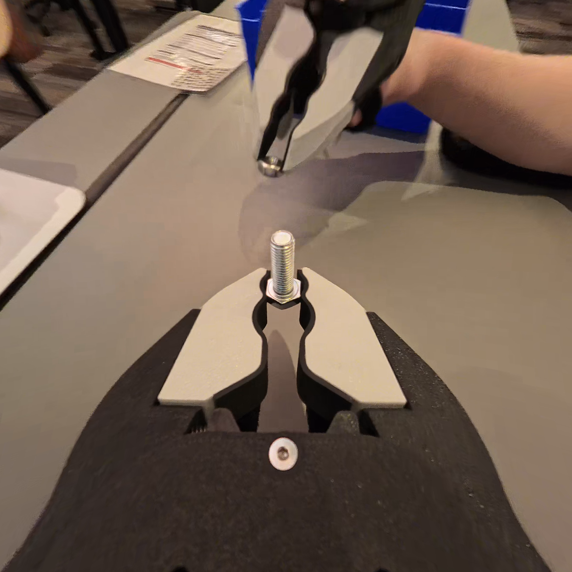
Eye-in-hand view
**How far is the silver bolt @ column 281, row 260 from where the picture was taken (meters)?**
0.096

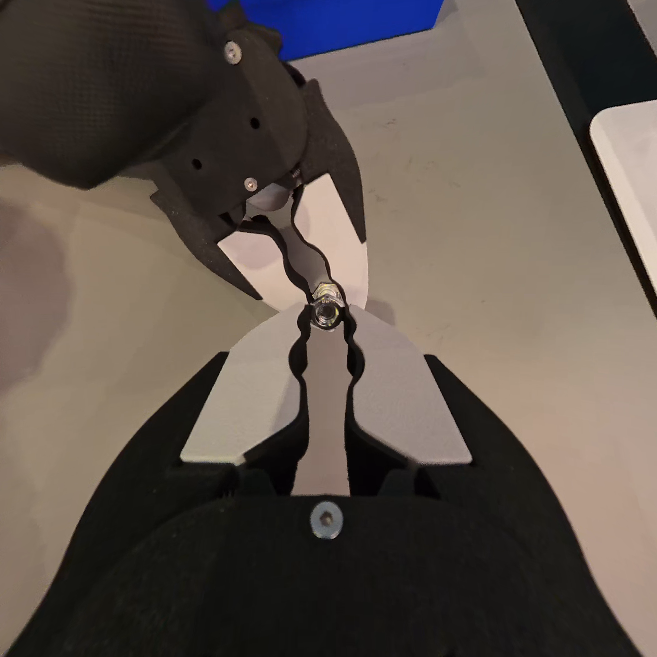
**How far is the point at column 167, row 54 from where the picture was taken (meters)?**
0.045

